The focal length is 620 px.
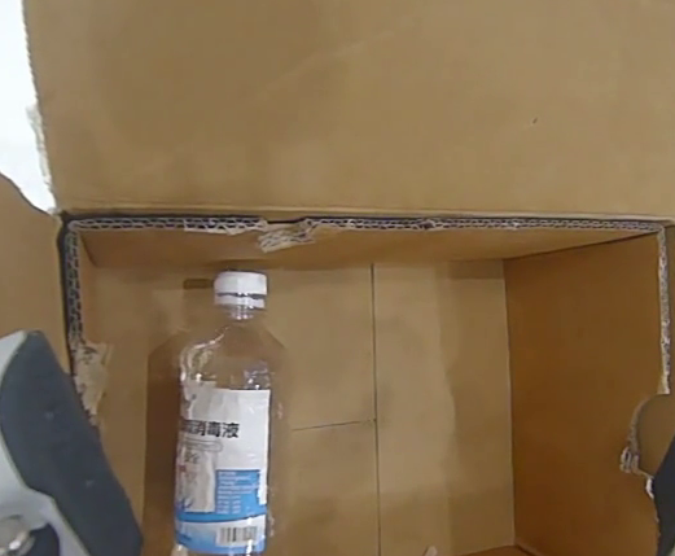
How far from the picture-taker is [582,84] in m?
0.237

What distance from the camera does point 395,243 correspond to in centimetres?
32.6

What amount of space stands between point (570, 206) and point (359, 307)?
17.9 cm

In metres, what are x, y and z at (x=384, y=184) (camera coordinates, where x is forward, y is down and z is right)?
(0.257, -0.037, 0.019)

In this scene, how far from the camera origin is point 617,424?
14.19 inches

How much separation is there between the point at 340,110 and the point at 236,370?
0.174m

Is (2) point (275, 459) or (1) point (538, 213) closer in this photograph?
(1) point (538, 213)

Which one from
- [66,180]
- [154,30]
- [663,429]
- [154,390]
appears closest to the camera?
[154,30]

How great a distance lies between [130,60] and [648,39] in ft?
0.587

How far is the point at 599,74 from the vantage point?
0.771 ft

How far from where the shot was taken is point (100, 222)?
0.241 meters

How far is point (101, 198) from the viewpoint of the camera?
0.230 meters

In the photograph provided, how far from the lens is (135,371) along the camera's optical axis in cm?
37.4

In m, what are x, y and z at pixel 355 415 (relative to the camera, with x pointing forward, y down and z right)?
(0.428, 0.096, 0.013)

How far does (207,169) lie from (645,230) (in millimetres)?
239

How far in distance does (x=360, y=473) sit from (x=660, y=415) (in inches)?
7.89

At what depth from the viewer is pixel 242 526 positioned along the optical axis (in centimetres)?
33.3

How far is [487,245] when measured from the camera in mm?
363

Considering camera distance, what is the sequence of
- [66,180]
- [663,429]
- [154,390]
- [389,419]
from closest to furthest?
[66,180] → [663,429] → [154,390] → [389,419]

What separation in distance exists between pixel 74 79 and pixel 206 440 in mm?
205

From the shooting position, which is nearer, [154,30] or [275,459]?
[154,30]

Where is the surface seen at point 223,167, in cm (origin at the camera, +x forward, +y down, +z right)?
(23.1, -3.9, -4.0)

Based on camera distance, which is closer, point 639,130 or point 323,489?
point 639,130
